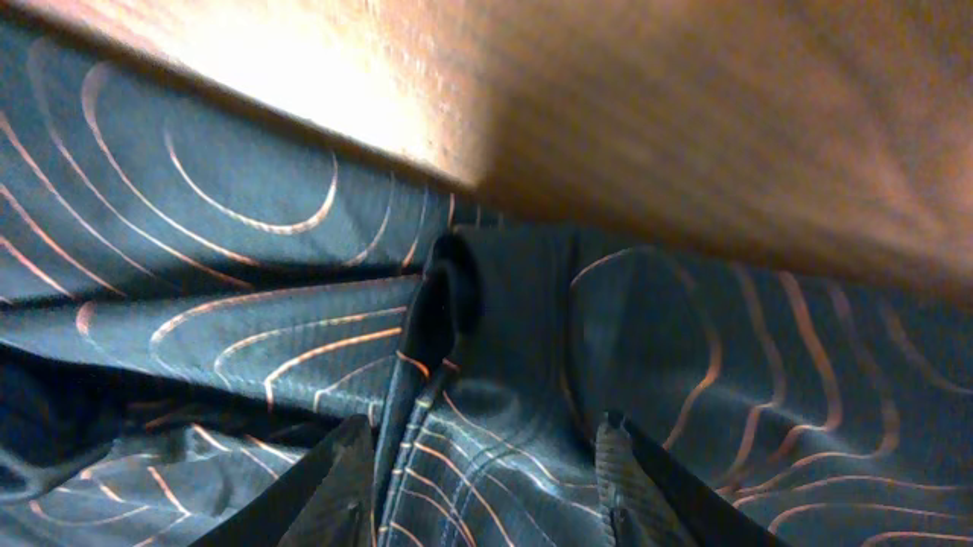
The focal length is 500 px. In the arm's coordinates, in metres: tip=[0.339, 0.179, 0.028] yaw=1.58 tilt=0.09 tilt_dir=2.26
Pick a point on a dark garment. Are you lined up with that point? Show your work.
Dark garment: pixel (259, 295)
Where the gripper would land: (475, 387)
Gap right in the image: about -0.048 m
Gap up in the image: about 0.022 m
Image right, in the arm's axes = (cos(yaw), sin(yaw)) = (cos(1.58), sin(1.58)) = (-0.009, 1.000)
Image up, in the arm's axes = (-sin(yaw), cos(yaw)) = (-1.000, -0.009)
Move = gap right * image right + gap up * image up = -0.048 * (-0.009, 1.000) + 0.022 * (-1.000, -0.009) = (-0.022, -0.048) m
New position = tip + move = (0.339, 0.179) + (-0.022, -0.048) = (0.317, 0.131) m
Distance to move = sqrt((-0.022)^2 + (-0.048)^2) = 0.053 m
Lined up (within 0.02 m)? 0.053 >= 0.02, so no
